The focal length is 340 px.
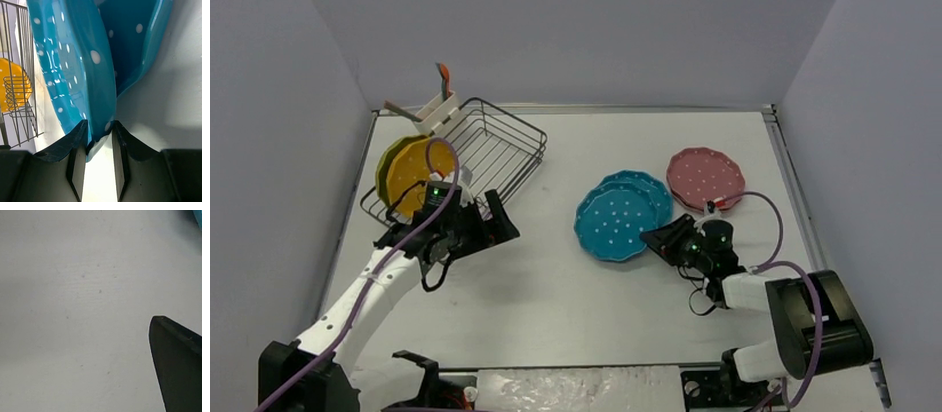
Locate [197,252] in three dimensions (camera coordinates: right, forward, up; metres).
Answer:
(0.101, 0.375, 0.063)

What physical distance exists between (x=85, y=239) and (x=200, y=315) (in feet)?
0.611

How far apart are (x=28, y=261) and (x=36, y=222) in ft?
0.102

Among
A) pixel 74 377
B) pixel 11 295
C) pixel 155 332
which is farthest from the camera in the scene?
pixel 74 377

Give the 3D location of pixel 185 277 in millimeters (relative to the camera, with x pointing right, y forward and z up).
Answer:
(89, 376, 37)

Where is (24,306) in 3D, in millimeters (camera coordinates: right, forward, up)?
(-62, 277, 4)

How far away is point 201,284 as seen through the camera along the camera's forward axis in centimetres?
39.4

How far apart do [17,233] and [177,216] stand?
16.7 centimetres

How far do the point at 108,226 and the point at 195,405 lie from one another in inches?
8.61

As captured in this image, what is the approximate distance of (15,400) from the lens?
0.301 m

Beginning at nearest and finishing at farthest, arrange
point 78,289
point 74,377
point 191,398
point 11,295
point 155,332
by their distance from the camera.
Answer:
point 191,398
point 155,332
point 11,295
point 78,289
point 74,377

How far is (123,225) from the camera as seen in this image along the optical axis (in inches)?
12.16

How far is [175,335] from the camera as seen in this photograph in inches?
4.84

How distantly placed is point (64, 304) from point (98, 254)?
54mm

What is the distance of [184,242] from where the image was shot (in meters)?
0.359

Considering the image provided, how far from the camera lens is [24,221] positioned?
25.4 centimetres

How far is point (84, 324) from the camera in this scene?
1.043 feet

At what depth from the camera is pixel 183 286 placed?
378 millimetres

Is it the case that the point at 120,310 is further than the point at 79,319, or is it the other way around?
the point at 120,310

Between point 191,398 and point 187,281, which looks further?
point 187,281

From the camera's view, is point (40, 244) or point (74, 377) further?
point (74, 377)

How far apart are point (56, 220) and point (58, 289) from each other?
0.059 m

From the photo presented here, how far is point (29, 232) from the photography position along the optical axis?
0.851ft
